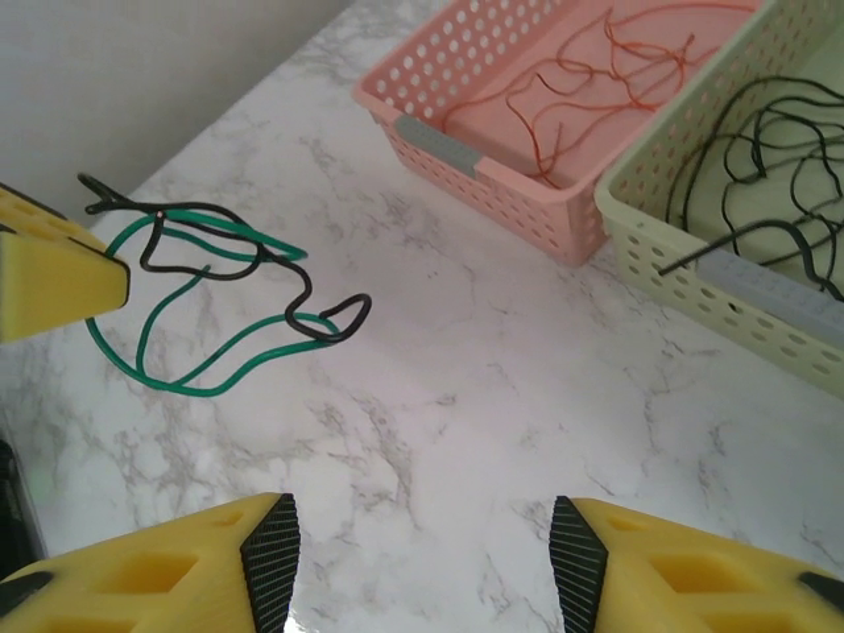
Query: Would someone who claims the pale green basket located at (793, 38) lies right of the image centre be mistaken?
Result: no
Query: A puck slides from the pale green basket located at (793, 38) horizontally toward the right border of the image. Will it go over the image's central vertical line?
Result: no
